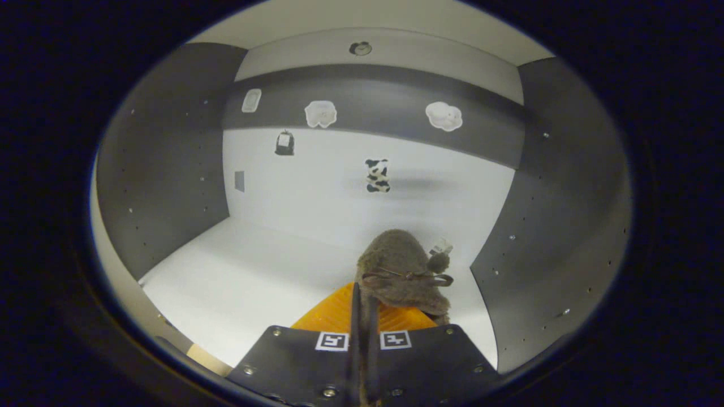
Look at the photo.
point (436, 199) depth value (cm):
23.3
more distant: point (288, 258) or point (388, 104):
point (288, 258)
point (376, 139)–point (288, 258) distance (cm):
22.6
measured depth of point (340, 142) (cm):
22.2
